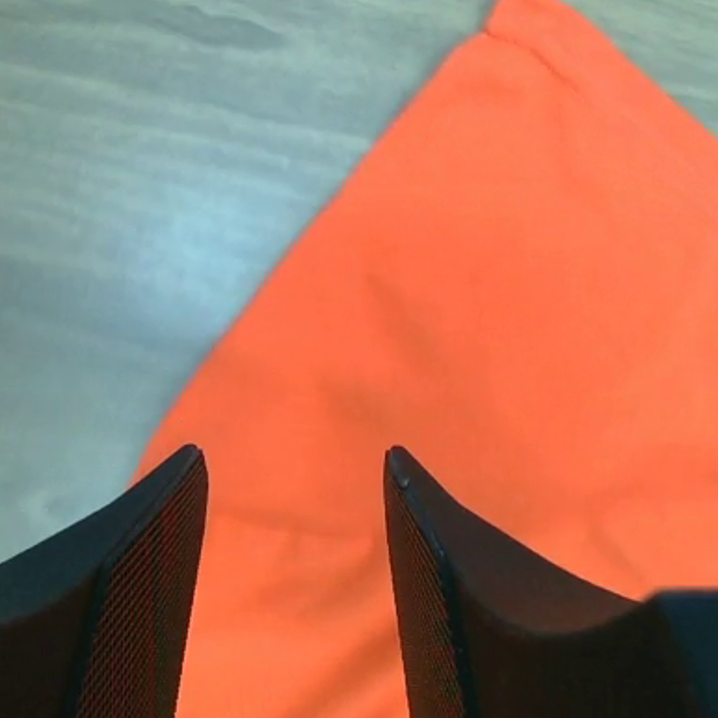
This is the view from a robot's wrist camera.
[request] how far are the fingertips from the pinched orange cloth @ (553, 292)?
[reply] 12.4 cm.
